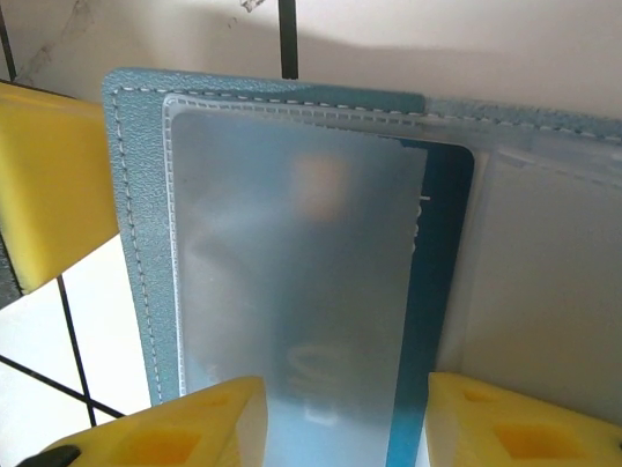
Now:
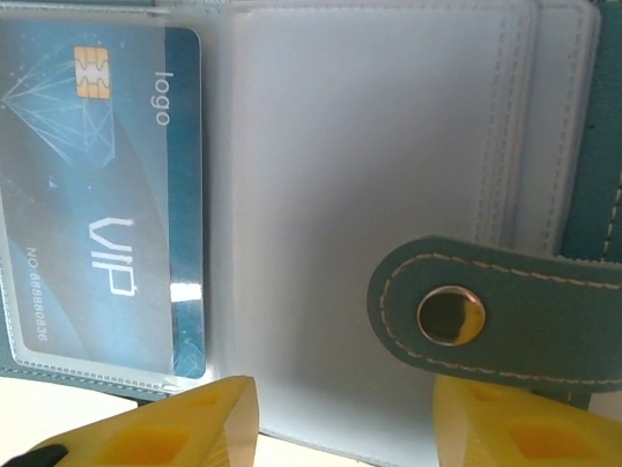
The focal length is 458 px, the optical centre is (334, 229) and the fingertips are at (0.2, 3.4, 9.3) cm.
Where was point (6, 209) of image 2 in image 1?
[188, 324]
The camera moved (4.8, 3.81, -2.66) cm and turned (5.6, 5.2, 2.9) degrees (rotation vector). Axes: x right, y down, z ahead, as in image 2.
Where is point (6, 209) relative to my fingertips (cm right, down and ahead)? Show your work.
In image 1: (188, 324)
Lens distortion: small
Without the rotation = (188, 324) rotated by (-5.6, -5.2, -2.9) degrees = (143, 385)
Parallax in y = 385 − 209 = 176 px
Pixels from centre = 385 − 229 = 156 px
Depth = (focal length × move down − pixels from centre × move ahead) / parallax = (458 × 3.81 − 156 × (-2.66)) / 176 = (1744.98 − (-414.96)) / 176 = 2159.94 / 176 = 12.3 cm
Right of the camera = (x − centre x) × depth / focal length = (6 − 334) × 12.3 / 458 = -8.8 cm
Down from the camera = (y − centre y) × depth / focal length = (209 − 229) × 12.3 / 458 = -0.5 cm
From the fingertips = (right, down, depth) − fingertips = (-8.8, -0.5, 12.3) − (0.2, 3.4, 9.3) = (-9.0, -3.9, 3.0) cm
Would closing now pinch that exact spot? no
